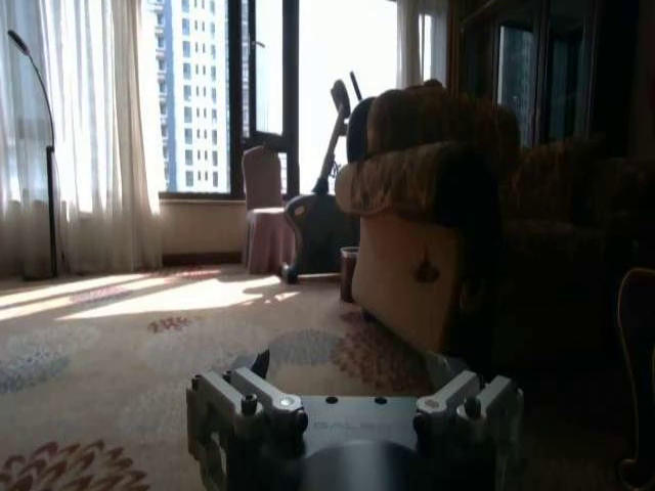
What is the distance between the spot at pixel x=55, y=274 and the spot at pixel x=531, y=77, measured point to point? Measure in metres.
4.28 m.

Which has more distance from the camera: the spot at pixel x=135, y=112 or the spot at pixel x=209, y=155?
The spot at pixel x=209, y=155.

Estimate how far from the lens the spot at pixel x=15, y=173 is. Measure in metres.
2.73 m.

Give me the range from the camera to the spot at pixel x=55, y=274. Measure in metres.
2.77 m.

Could you tell me how far apart the spot at pixel x=209, y=155 and the spot at pixel x=281, y=57 really are? Measure in metres.
1.09 m.

Tell me how far into the scene the spot at pixel x=173, y=125 sits, measured from the camera. Measure in metres.
3.21 m.

How much distance separates the camera from the spot at pixel x=281, y=57? Measure in metres.
3.52 m.

How far does the spot at pixel x=531, y=77 lie from the point of view of this shot? Measure in metres.
2.91 m.

